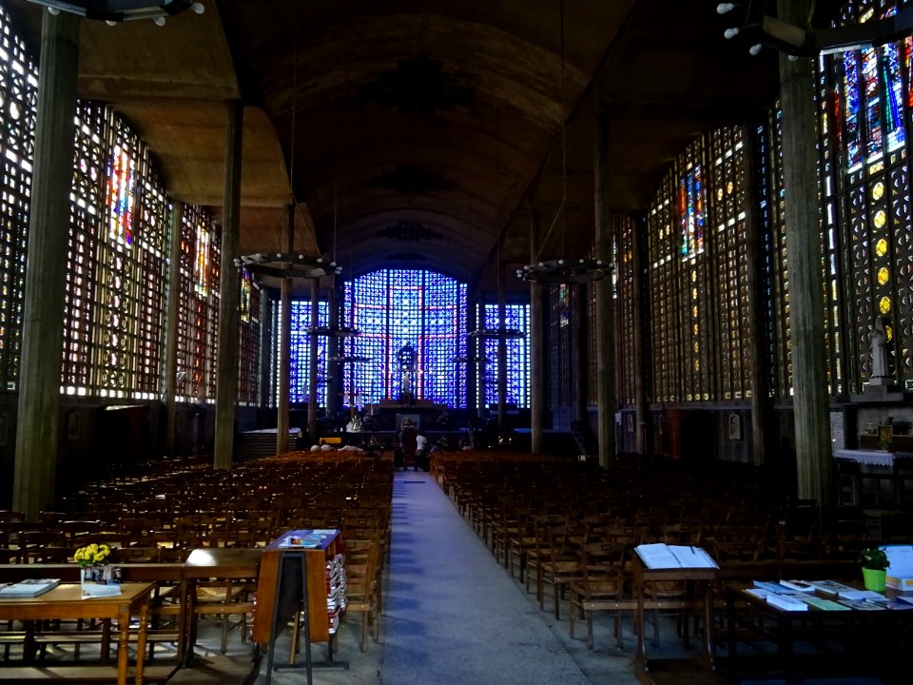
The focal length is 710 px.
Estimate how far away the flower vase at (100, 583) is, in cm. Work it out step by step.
Edges: (80, 581), (120, 581)
True size ≈ 25.1 cm
Size in pixels = 120 − 80 = 40 px
Distance from the camera = focal length × true size / size in pixels = 710 × 25.1 / 40 = 445.5 cm
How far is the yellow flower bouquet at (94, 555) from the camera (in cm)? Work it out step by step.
Edges: (73, 558), (111, 552)
True size ≈ 23.9 cm
Size in pixels = √((111 − 73)² + (558 − 552)²) = 38 px
Distance from the camera = focal length × true size / size in pixels = 710 × 23.9 / 38 = 446.6 cm
